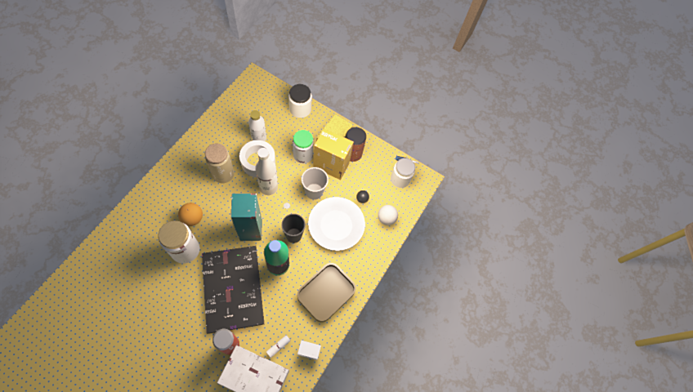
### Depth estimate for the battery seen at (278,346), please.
Roughly 132 cm.

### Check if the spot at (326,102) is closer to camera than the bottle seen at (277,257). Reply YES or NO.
NO.

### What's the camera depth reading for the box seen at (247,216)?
Roughly 127 cm.

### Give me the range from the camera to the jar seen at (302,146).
Roughly 147 cm.

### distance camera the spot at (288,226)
Roughly 145 cm.

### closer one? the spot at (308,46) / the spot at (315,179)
The spot at (315,179).

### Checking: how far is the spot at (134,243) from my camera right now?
Roughly 142 cm.

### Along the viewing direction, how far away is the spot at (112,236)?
Roughly 142 cm.

